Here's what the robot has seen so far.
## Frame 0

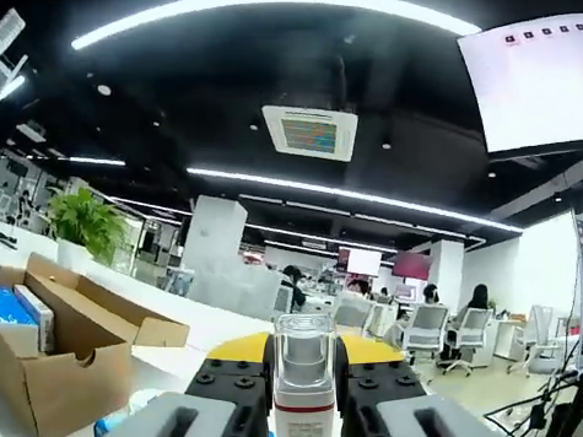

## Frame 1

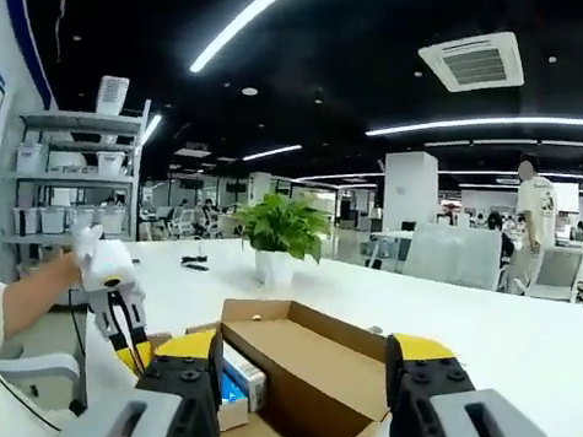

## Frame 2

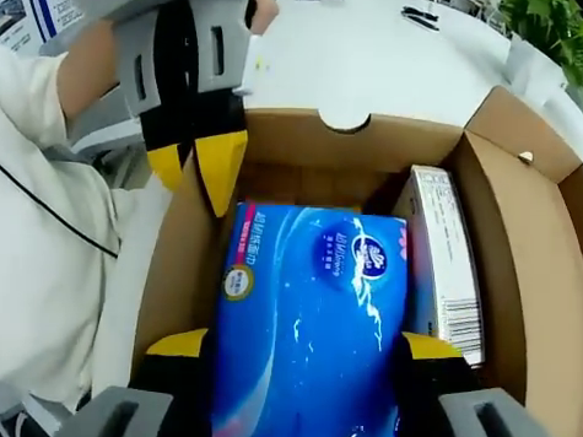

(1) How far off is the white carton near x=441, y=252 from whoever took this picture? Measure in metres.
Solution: 0.1
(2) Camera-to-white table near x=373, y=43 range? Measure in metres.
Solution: 0.4
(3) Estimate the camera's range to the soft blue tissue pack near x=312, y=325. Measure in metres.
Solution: 0.1
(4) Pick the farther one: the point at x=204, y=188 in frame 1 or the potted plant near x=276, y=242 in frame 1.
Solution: point at x=204, y=188 in frame 1
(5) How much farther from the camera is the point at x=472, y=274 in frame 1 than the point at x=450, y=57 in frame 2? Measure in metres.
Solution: 0.5
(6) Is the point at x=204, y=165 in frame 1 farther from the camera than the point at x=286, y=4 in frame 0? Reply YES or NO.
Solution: YES.
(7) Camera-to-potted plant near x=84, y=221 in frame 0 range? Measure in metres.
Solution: 0.7
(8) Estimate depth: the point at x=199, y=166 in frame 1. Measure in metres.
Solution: 5.4
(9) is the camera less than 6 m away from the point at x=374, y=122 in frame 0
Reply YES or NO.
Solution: YES.
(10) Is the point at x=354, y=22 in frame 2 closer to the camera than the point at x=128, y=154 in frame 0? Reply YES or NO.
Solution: YES.
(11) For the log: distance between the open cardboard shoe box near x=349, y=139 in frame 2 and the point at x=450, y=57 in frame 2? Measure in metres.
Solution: 0.5
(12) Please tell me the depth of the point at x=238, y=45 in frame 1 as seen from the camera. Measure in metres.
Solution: 2.3
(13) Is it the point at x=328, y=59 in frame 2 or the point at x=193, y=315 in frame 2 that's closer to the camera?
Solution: point at x=193, y=315 in frame 2
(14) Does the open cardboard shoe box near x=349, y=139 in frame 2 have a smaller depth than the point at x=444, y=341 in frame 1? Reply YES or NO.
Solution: YES.
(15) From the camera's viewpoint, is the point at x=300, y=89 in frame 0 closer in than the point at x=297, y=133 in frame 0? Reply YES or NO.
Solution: YES.
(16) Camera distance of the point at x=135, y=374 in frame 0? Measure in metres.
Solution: 0.3
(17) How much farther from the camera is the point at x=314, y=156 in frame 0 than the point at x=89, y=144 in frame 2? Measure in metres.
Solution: 3.1
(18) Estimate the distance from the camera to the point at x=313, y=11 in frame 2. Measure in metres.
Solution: 0.5
